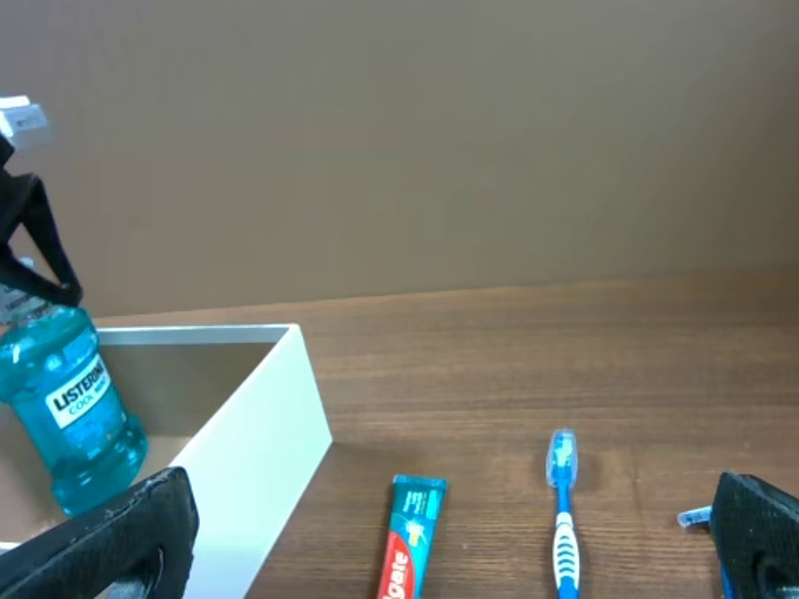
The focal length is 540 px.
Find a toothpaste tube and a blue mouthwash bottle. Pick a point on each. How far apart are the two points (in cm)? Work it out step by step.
Toothpaste tube: at (418, 491), depth ≈ 33.6 cm
Blue mouthwash bottle: at (42, 366), depth ≈ 31.7 cm
Gap across the image ≈ 23.6 cm
Depth gap = 33.6 - 31.7 = 1.9 cm
Distance = sqrt(gap across the image^2 + depth gap^2) = sqrt(23.6^2 + 1.9^2) = 23.7 cm
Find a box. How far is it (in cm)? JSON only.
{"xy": [215, 383], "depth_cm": 38.7}
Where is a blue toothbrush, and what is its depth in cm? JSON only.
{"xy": [563, 441], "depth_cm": 34.4}
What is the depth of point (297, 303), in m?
0.649
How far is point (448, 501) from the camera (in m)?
0.342
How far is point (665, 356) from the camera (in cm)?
45.8
